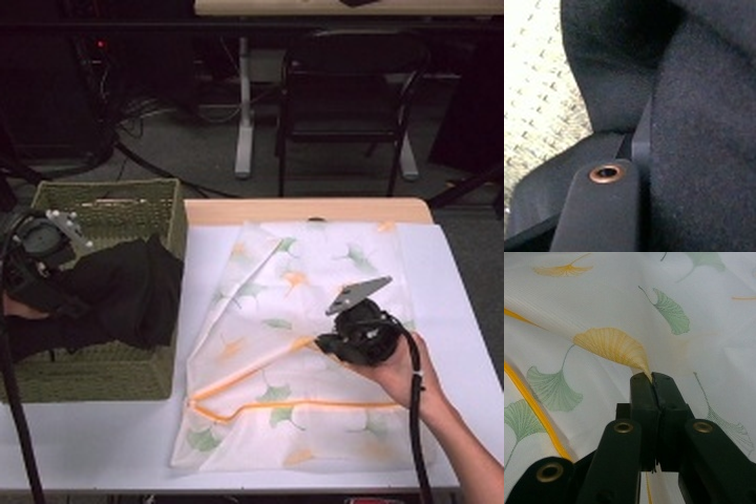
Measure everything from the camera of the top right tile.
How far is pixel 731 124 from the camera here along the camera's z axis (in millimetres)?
71

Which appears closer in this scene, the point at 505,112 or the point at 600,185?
the point at 600,185

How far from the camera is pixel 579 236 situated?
65mm

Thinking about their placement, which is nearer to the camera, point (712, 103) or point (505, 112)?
point (712, 103)

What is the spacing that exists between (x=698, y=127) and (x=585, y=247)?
0.095 feet

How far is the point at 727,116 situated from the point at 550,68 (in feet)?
0.963

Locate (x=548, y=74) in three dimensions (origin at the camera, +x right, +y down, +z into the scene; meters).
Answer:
(-0.065, -0.044, 0.351)

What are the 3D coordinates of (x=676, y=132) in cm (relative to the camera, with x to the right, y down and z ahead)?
(0.9, 0.1, 7.6)

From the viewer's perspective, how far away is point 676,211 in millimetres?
74

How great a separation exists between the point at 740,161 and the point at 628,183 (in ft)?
0.071

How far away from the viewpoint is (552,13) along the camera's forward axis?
0.346 metres

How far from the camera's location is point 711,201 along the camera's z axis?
72 millimetres

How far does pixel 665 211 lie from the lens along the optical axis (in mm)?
75

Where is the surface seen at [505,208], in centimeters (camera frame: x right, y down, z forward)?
(-9.3, 6.4, 33.5)

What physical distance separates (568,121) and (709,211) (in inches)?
11.17

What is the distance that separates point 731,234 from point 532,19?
31.6 centimetres

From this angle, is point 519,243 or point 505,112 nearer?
point 519,243

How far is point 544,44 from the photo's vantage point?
350 mm

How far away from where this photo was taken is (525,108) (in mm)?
359

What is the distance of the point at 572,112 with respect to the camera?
34.6 centimetres

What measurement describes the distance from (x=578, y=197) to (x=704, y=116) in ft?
0.089
